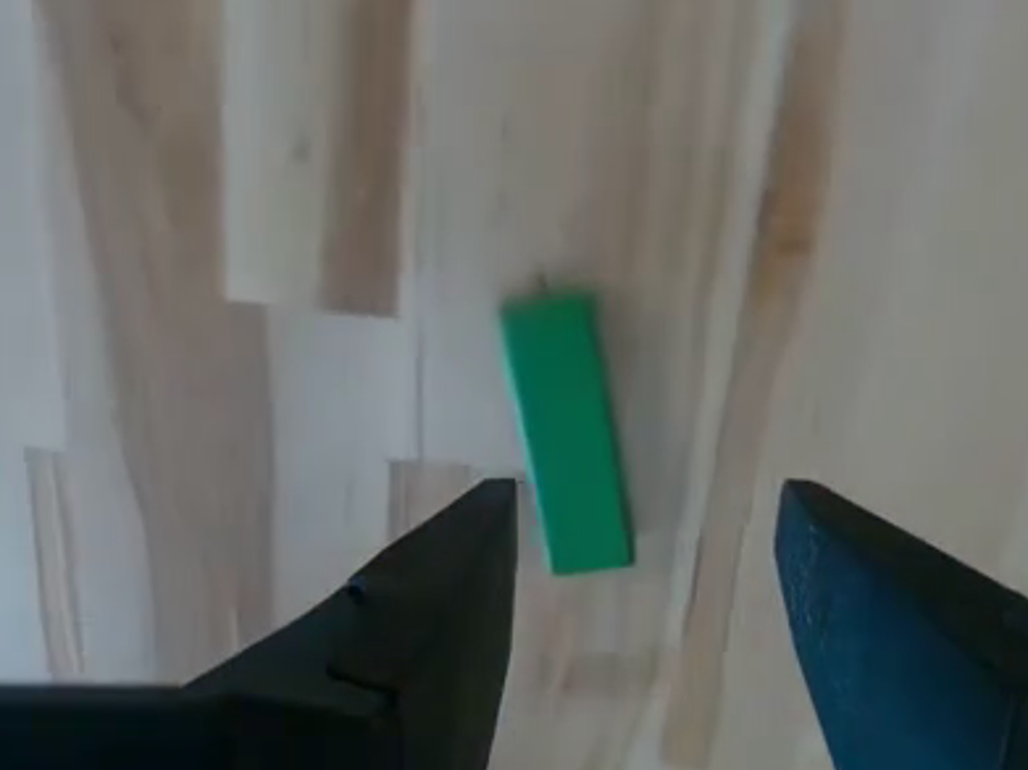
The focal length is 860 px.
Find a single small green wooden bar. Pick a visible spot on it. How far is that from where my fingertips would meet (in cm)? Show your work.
Where the fingertips would meet: pixel (663, 524), depth ≈ 11.0 cm
Single small green wooden bar: pixel (566, 432), depth ≈ 22.4 cm
Ahead = object depth - fingertip depth = 22.4 - 11.0 = 11.4 cm
Right of the fingertips ≈ -1.5 cm
Down from the fingertips ≈ -0.4 cm
Total distance = sqrt(ahead^2 + right^2 + down^2) = sqrt(11.4^2 + (-1.5)^2 + (-0.4)^2) = 11.5 cm
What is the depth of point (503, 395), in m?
0.23
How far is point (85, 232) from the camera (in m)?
0.21
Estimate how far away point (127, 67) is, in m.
0.20
